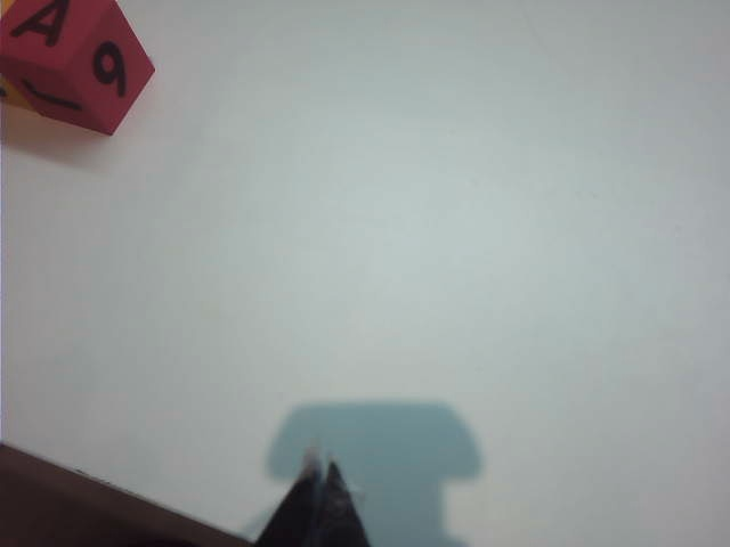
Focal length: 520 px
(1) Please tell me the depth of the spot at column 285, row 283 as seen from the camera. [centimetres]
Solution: 25.4
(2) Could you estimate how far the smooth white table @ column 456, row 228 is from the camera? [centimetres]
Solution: 26.1
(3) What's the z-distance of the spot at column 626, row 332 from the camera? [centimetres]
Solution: 23.6
